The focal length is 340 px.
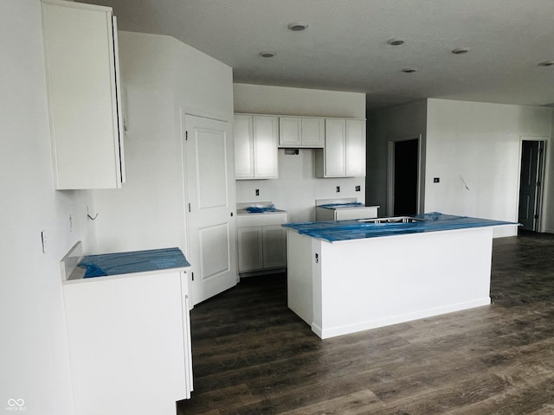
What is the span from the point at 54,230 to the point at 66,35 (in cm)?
98

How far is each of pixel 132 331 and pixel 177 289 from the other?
32 cm

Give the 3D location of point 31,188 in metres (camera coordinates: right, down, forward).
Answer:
(-1.00, -0.08, 1.39)

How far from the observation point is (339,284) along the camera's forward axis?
2941 millimetres

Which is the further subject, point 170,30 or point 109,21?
point 170,30

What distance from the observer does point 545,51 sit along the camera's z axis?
12.5 ft

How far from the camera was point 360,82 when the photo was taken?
5074 mm

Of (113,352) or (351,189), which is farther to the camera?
(351,189)

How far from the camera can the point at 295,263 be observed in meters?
3.33

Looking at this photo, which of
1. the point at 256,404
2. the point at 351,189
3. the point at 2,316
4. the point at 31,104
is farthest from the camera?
the point at 351,189

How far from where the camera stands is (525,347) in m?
2.74

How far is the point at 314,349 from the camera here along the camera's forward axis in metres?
2.75

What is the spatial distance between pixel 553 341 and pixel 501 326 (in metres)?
0.38

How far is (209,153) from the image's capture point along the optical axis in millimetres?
3906

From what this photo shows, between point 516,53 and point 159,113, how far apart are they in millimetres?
3990

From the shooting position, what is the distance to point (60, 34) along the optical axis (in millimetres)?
1720

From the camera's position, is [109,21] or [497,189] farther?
[497,189]

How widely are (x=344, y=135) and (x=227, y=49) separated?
2359 millimetres

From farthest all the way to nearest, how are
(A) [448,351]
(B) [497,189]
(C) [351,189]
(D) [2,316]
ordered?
(B) [497,189] > (C) [351,189] > (A) [448,351] > (D) [2,316]

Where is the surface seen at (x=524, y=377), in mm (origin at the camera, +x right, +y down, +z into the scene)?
(1693, 1165, 2344)

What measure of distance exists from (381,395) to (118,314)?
167cm

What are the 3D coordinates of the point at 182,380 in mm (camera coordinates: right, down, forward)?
(-549, 1006, 1983)

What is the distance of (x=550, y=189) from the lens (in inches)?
295
